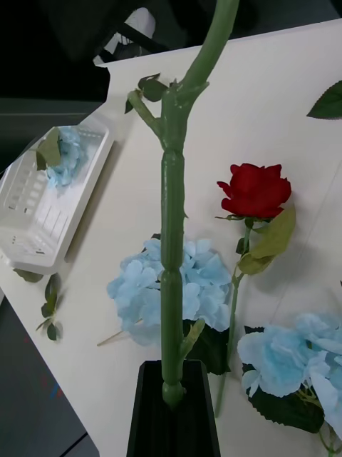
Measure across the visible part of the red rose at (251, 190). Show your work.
Real size ≈ 7.7 cm
Opposite edges: (223, 190), (290, 192)
Apparent size = √((290 - 223)² + (192 - 190)²) = 67 px
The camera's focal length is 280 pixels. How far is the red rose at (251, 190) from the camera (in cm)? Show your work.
Distance from the camera = focal length × real size / apparent size = 280 × 7.7 / 67 = 32.2 cm
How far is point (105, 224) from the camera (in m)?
0.59
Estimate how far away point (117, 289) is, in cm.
35.7
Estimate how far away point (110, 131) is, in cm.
60.0
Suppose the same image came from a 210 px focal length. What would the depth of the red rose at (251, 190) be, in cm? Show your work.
Distance from the camera = focal length × real size / apparent size = 210 × 7.7 / 67 = 24.1 cm
